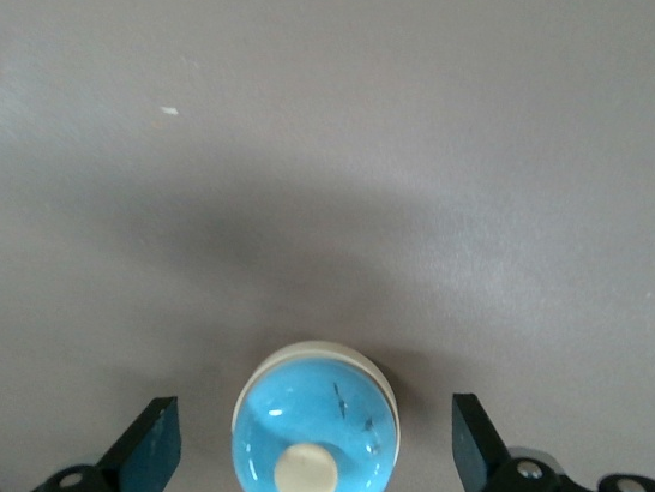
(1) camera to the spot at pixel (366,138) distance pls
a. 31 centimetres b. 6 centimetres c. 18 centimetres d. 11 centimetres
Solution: c.
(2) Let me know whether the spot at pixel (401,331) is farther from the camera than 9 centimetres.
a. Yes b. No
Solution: a.
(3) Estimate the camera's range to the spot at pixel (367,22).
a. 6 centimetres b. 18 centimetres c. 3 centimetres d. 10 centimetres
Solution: b.
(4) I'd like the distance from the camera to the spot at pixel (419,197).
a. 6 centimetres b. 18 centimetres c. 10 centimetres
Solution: b.
